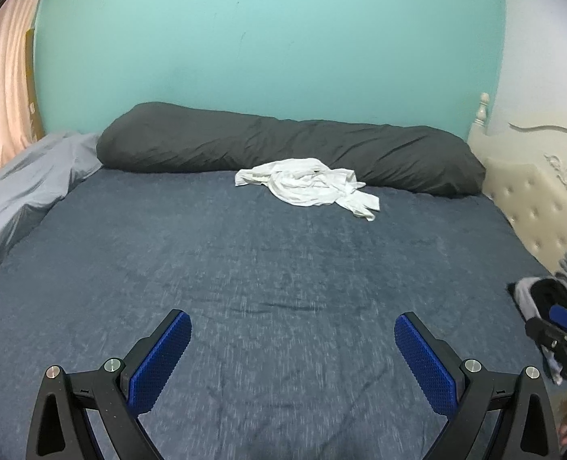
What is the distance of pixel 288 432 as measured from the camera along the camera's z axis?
0.29 m

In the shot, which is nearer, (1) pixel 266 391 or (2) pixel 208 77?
(1) pixel 266 391

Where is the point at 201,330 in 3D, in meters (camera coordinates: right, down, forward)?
(-0.160, 0.192, 0.434)

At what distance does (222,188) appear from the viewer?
0.84 metres

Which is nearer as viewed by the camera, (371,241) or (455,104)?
(371,241)

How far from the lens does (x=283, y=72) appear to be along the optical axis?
3.083 feet

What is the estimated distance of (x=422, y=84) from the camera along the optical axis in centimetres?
95.7

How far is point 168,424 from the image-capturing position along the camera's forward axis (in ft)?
0.90

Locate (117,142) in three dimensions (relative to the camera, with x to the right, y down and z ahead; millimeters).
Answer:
(-639, -341, 759)

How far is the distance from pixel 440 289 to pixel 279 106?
0.97 m

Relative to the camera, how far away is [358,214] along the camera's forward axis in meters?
0.80

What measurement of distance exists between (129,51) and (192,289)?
43.36 inches

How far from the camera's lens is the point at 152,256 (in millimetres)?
564

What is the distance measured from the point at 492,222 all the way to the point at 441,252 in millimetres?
445

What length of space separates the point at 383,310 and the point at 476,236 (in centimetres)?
59.6

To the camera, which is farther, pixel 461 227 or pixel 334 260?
pixel 461 227

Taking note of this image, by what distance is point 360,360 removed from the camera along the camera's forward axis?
40.6 cm

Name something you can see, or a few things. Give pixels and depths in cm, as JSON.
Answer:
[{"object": "white garment", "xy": [311, 185], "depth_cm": 88.4}, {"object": "bed", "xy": [271, 286], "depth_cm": 54.1}, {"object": "long dark pillow", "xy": [283, 145], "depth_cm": 92.5}]
